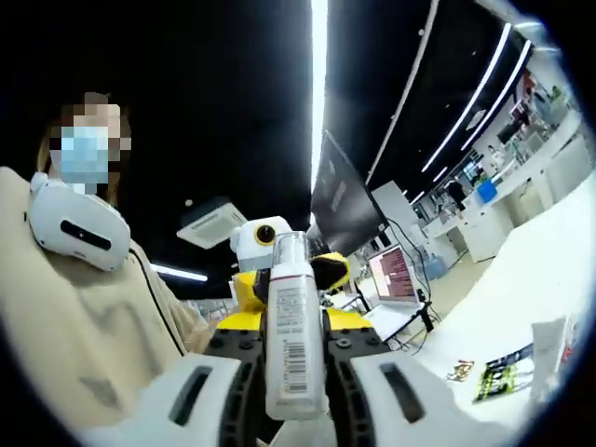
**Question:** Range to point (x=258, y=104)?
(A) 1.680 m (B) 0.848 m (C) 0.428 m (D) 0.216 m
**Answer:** (A)

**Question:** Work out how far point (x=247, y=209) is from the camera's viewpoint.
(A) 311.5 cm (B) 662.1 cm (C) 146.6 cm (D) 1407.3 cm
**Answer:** (A)

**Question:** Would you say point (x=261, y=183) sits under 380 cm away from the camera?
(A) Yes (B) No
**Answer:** (A)

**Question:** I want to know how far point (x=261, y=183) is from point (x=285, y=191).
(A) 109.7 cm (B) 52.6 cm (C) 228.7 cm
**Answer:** (B)

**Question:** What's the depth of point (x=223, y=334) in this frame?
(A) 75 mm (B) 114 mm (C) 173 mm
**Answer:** (A)

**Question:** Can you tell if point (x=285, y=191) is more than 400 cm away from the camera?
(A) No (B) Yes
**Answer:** (A)

